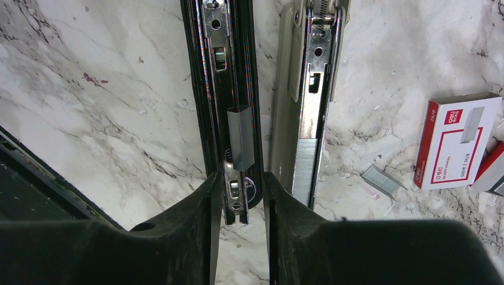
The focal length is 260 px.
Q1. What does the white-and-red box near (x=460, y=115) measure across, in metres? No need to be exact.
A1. about 0.04 m

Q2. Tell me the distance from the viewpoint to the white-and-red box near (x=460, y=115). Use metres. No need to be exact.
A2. about 0.16 m

